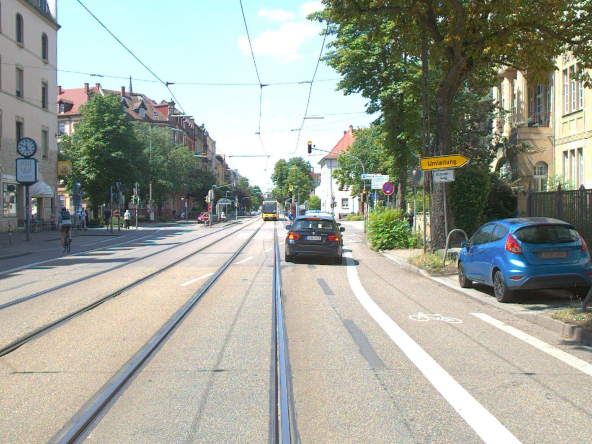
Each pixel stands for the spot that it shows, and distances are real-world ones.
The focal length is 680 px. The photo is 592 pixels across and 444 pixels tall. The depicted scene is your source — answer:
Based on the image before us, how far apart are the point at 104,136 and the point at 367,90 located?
43448 millimetres

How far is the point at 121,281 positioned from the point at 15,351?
7.58 m

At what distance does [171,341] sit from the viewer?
319 inches

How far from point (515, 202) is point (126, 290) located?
27.5 metres

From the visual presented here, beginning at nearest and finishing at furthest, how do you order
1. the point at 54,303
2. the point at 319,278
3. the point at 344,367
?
the point at 344,367 → the point at 54,303 → the point at 319,278

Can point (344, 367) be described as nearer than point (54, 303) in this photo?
Yes

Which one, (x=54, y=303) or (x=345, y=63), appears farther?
(x=345, y=63)

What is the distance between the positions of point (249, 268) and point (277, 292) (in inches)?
208

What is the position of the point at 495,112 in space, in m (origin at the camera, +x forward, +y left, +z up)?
(40.16, -11.90, 6.20)

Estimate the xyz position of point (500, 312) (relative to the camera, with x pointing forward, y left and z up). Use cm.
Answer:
(1115, -337, -143)

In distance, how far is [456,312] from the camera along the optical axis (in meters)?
11.0

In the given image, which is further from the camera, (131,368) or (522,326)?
(522,326)

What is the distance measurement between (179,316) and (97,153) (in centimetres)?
6282

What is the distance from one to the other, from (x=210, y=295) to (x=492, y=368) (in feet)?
21.8

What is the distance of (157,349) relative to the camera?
7691 mm

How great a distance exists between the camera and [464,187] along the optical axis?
3092cm

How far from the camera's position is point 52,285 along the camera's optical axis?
14.6 m

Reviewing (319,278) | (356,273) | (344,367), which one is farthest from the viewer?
(356,273)

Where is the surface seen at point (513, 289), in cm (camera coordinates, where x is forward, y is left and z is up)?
(1226, -394, -117)

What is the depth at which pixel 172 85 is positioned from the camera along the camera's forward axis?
22.0 m

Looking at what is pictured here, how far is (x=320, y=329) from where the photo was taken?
886cm

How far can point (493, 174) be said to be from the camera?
33.8 metres

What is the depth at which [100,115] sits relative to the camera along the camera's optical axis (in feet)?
230
